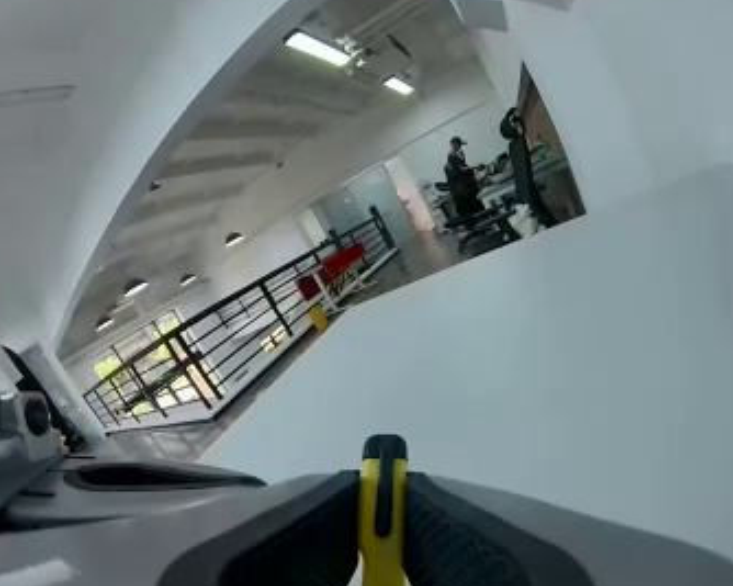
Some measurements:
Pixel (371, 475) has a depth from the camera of 9.3 cm.
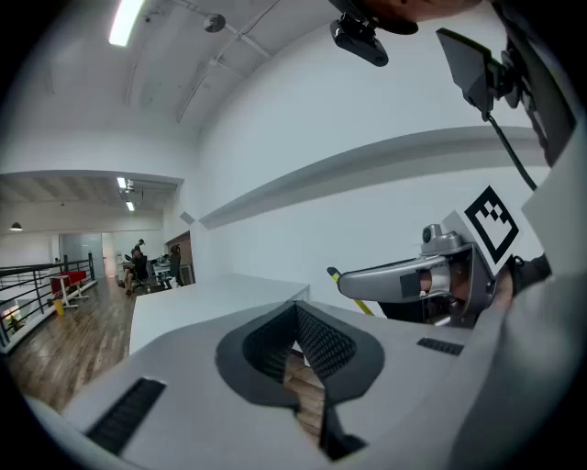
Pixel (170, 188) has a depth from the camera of 276.9 cm.
